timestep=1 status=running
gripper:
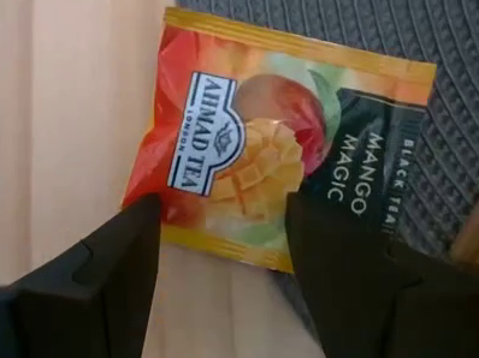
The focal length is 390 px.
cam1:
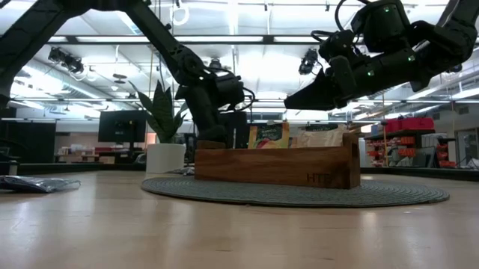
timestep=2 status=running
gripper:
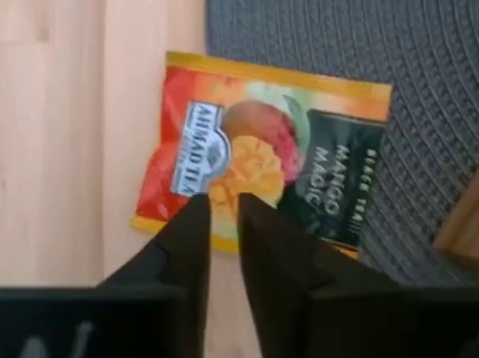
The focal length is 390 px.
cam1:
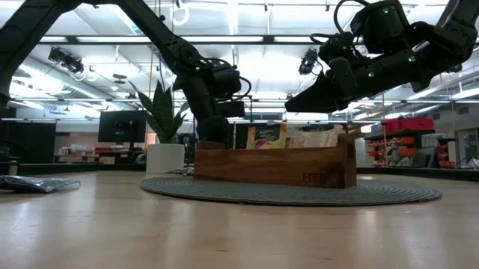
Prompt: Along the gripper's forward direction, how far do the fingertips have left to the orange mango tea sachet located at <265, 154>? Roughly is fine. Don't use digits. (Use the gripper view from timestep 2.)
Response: Three centimetres

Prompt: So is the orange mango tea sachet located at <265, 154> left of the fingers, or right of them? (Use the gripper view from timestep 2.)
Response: Right

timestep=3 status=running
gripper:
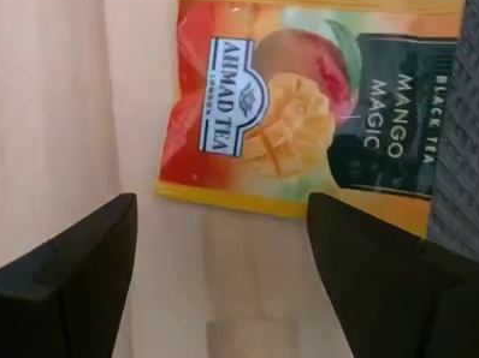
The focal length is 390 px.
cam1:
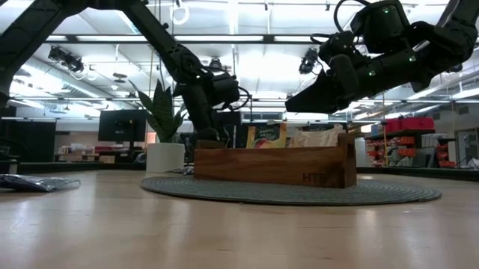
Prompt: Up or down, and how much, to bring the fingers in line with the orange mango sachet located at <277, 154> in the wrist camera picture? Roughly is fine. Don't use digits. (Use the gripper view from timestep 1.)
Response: Up: two centimetres

